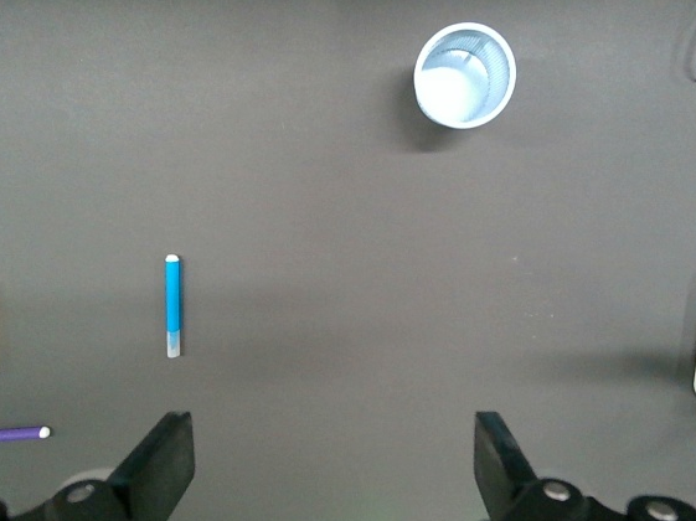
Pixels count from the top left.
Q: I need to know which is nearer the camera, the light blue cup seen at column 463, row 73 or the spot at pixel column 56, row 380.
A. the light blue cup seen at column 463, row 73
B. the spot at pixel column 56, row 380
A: A
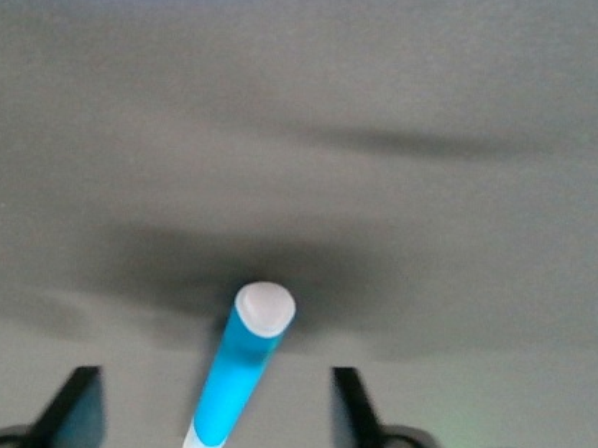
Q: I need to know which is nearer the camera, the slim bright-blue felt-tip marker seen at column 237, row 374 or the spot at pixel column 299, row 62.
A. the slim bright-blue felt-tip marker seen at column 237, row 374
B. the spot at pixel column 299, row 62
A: B
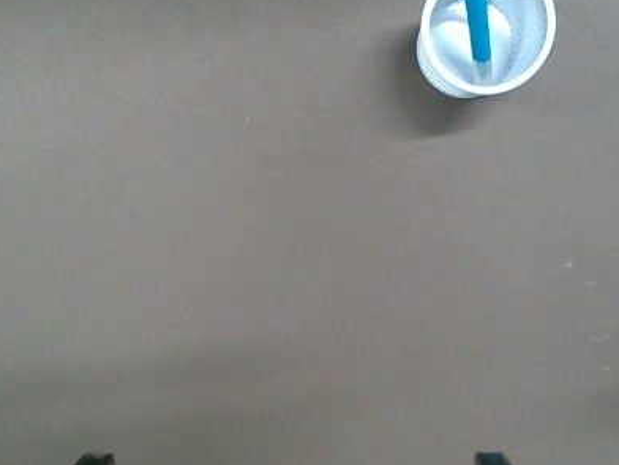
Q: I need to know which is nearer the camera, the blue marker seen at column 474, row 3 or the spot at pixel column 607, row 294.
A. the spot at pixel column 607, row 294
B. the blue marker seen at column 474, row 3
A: B
